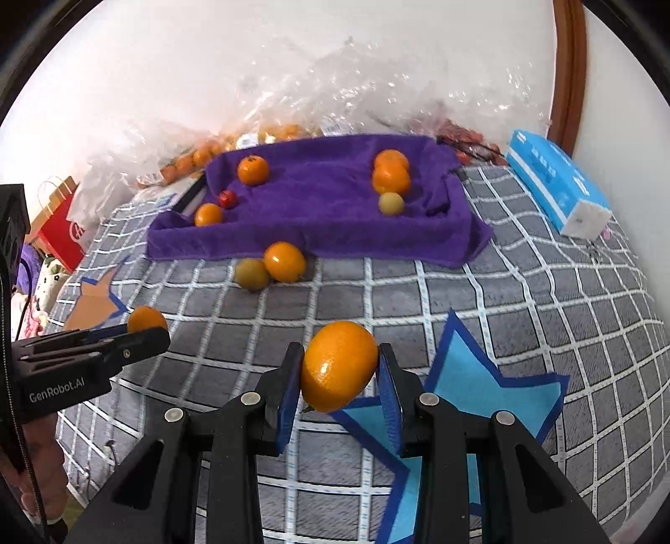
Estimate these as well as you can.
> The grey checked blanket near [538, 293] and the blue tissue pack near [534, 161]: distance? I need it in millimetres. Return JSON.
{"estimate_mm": 187}
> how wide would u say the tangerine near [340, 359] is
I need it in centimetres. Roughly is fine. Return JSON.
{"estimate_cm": 3}
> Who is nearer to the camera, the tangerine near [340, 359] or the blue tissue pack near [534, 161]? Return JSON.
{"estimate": "tangerine"}
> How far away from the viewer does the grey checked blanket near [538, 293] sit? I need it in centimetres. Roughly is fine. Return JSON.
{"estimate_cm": 17}
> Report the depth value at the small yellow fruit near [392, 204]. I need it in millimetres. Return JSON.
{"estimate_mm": 227}
